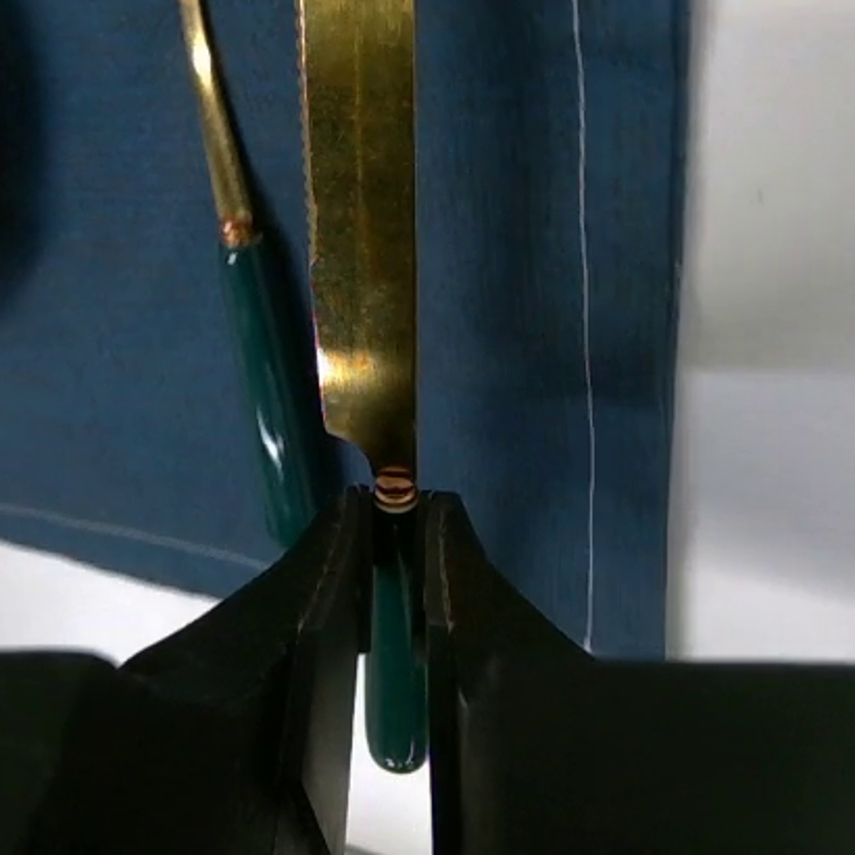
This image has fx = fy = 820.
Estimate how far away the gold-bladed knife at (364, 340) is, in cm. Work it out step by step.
True size ≈ 1.4 cm
Edge pixels: (318, 341), (416, 339)
Size in pixels = sqrt((416 - 318)^2 + (341 - 339)^2) = 98 px
Distance from the camera = focal length * true size / size in pixels = 820 * 1.4 / 98 = 11.7 cm
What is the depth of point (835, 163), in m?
0.120
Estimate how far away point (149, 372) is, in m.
0.204
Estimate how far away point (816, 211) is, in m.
0.125
